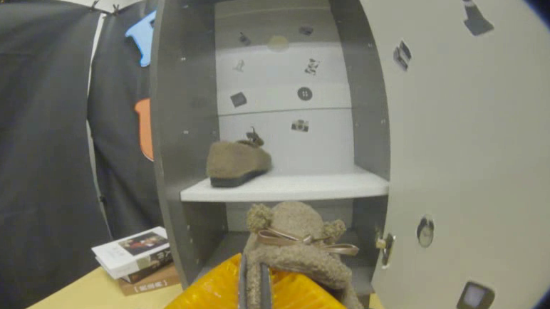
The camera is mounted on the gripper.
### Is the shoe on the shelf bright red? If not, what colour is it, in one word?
Brown

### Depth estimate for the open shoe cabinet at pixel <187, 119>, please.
39.6 cm

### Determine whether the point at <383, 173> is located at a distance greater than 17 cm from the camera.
Yes

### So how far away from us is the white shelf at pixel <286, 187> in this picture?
37.6 cm

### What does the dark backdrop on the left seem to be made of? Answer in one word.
Fabric

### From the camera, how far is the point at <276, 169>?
58.1 cm

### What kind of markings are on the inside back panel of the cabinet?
Small dark pictures, like stickers

